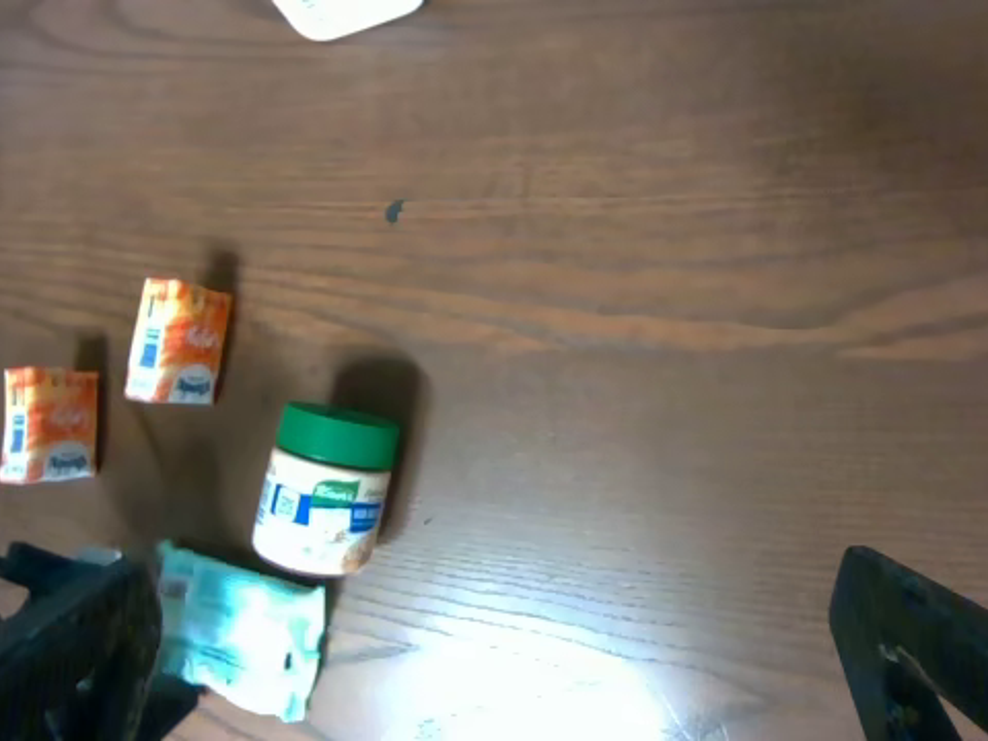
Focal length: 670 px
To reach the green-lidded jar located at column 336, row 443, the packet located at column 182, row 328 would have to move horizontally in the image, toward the right.
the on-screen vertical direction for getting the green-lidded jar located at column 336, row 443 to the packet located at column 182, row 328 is up
